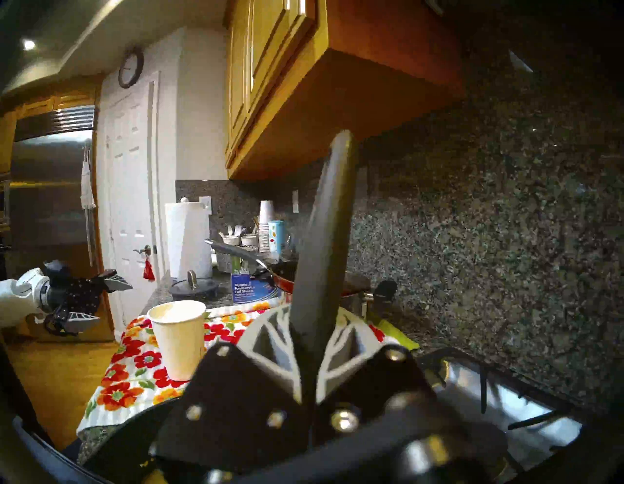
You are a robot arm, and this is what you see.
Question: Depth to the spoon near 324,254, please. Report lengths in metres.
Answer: 0.079 m

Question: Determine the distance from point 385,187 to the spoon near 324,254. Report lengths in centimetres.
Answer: 56.4 cm

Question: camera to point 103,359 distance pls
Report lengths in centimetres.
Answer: 164.7 cm

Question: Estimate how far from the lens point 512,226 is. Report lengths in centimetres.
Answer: 32.5 cm

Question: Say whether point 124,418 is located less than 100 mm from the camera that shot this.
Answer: no

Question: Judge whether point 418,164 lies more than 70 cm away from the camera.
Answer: no

